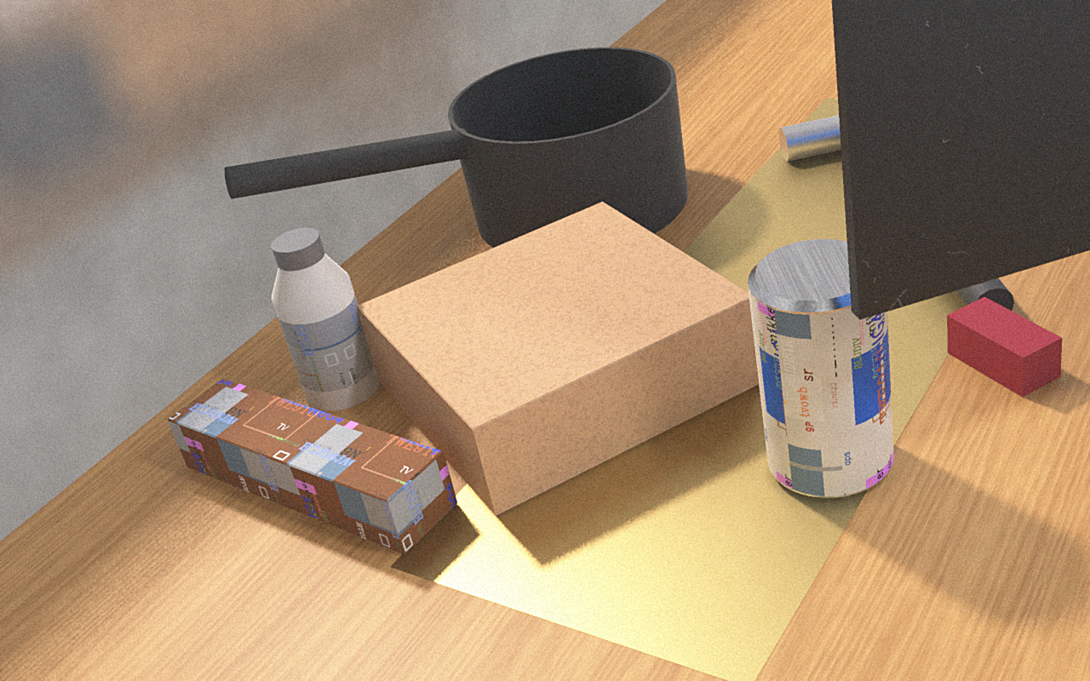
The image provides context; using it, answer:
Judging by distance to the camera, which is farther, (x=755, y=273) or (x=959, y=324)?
(x=959, y=324)

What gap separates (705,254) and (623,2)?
0.82 metres

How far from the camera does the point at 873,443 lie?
65.1cm

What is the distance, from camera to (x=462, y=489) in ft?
2.40

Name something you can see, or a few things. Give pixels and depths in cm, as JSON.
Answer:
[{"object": "pot", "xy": [538, 170], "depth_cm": 89.3}, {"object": "box", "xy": [316, 463], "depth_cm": 71.2}]

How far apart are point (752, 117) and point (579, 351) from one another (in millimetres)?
437

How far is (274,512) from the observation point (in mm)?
746

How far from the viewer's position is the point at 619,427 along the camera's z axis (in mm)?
723

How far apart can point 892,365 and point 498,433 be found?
24.2 centimetres

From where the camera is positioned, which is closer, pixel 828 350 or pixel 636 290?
pixel 828 350

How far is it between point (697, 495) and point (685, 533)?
30mm

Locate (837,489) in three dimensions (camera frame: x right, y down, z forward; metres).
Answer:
(0.150, 0.076, 0.660)

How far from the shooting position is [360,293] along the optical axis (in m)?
0.95

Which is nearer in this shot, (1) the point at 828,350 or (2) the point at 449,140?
(1) the point at 828,350

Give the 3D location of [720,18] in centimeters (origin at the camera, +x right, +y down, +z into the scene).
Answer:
(17.6, -32.2, 128.7)

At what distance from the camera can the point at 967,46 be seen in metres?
0.52

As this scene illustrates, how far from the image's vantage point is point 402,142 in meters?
0.91

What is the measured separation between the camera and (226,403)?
78.1 cm
